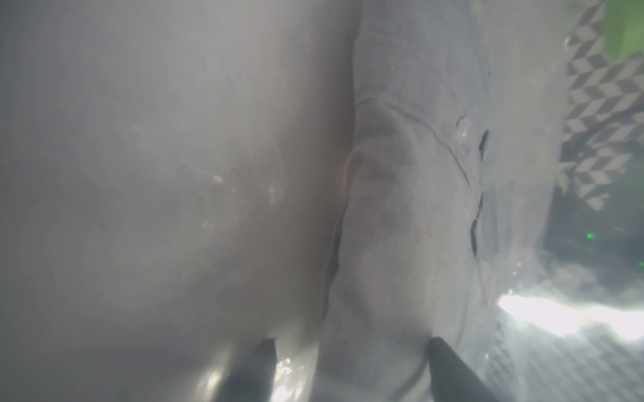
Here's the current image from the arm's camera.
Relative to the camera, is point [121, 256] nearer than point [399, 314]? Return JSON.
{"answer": true}
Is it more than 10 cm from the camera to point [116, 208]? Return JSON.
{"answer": false}
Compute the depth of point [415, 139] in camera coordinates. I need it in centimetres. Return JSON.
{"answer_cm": 8.6}
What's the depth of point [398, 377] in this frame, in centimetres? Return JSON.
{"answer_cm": 9.0}
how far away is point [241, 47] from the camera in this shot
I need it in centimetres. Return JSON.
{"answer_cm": 8.1}
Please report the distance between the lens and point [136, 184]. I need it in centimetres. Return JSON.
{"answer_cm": 6.5}
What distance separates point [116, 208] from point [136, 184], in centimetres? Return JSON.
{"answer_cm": 0.8}
